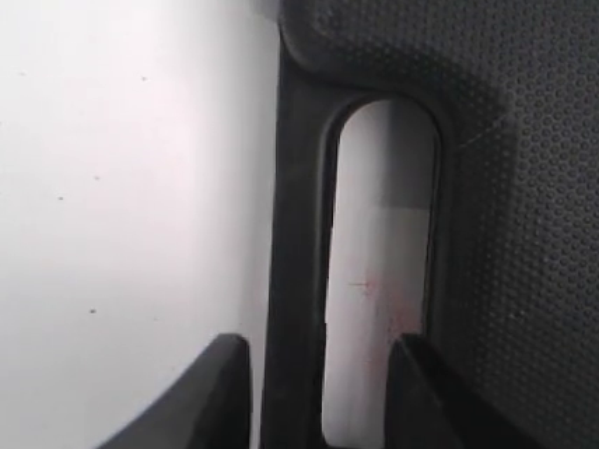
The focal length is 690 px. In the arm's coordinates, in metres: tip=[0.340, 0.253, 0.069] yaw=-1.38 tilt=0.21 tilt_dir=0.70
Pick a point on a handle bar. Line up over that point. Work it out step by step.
Handle bar: at (293, 241)
Going straight down, the gripper lands at: (332, 335)
Offset right in the image ≈ -0.010 m
Offset up in the image ≈ 0.023 m
Image right, in the arm's axes = (cos(yaw), sin(yaw)) = (cos(-1.38), sin(-1.38)) = (0.190, -0.982)
Image up, in the arm's axes = (-sin(yaw), cos(yaw)) = (0.982, 0.190)
Move = offset right × image right + offset up × image up = -0.010 × (0.190, -0.982) + 0.023 × (0.982, 0.190) = (0.021, 0.014) m
New position = tip + move = (0.340, 0.253) + (0.021, 0.014) = (0.361, 0.267) m
Length of the move = √(0.021² + 0.014²) = 0.025 m
Lined up to begin with (within 0.02 m)? 0.025 ≥ 0.02, so no
